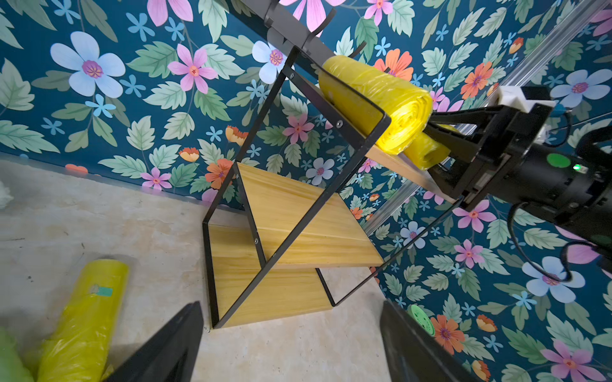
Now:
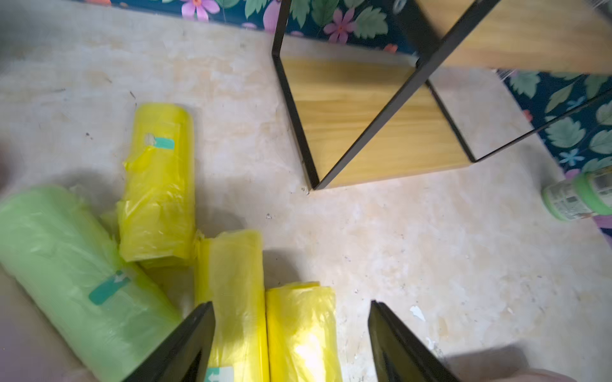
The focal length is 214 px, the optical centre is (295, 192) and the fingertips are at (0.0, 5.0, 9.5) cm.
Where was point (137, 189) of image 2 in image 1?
[72, 329]
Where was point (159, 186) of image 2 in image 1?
[91, 326]
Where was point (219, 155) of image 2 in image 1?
[142, 298]
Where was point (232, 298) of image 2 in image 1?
out of view
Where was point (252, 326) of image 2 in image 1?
out of view
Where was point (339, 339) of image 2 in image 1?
out of view
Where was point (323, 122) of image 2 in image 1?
[230, 273]
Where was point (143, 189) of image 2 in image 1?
[77, 329]
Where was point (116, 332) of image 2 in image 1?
out of view
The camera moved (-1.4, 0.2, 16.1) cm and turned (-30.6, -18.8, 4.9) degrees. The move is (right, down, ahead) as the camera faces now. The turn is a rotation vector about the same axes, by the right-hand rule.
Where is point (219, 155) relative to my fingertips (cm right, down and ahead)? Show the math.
Match in image 1: (142, 298)
Lens distortion: small, but non-square pixels can throw off triangulation
Depth ≈ 24.3 cm
Right of the camera ≈ -8.6 cm
Down from the camera ≈ -4.0 cm
Offset = (right, down, depth) - fingertips = (-8.6, -4.0, 24.3) - (0.0, 5.0, 9.5) = (-8.6, -9.0, 14.8) cm
Between the fingers? no
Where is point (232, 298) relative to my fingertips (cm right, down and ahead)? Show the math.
Match in image 1: out of view, so can't triangulate
Depth ≈ 15.2 cm
Right of the camera ≈ -4.5 cm
Down from the camera ≈ 7.0 cm
Offset = (right, down, depth) - fingertips = (-4.5, 7.0, 15.2) - (0.0, 5.0, 9.5) = (-4.5, 2.0, 5.7) cm
Between the fingers? no
